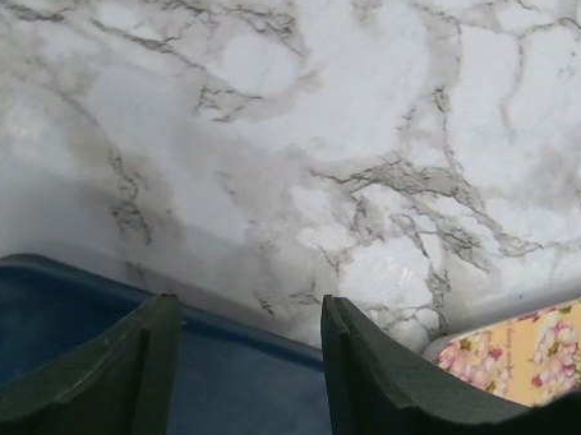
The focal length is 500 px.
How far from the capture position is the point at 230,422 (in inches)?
6.98

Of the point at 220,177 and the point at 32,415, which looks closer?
the point at 32,415

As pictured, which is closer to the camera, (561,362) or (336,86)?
(336,86)

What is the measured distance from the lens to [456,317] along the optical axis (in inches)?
11.34

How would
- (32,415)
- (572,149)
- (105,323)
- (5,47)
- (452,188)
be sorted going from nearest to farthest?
(32,415) → (105,323) → (5,47) → (452,188) → (572,149)

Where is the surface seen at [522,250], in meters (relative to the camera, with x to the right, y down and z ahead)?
(0.137, 0.020, 0.299)

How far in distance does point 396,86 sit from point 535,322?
0.171 metres

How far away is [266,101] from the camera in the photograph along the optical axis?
22.9 cm

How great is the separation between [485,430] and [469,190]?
0.825 feet

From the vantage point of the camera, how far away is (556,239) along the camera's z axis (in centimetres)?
30.8

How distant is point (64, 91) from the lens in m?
0.198

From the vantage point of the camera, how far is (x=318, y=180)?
0.802ft

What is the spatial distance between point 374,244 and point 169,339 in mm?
152

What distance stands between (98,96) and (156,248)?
68 mm

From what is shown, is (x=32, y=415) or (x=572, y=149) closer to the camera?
(x=32, y=415)

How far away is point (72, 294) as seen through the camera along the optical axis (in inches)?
6.06

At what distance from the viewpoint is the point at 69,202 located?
20.5cm

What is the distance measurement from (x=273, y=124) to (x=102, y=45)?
3.11 inches

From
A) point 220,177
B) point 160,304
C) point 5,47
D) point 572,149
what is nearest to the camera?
point 160,304

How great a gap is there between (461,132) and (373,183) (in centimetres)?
5.8

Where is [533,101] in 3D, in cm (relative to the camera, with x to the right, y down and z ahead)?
(13.5, -6.4, 28.6)

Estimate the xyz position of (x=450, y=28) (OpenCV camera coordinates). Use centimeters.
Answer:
(8.0, -9.5, 26.0)

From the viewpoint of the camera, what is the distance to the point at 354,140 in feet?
0.815
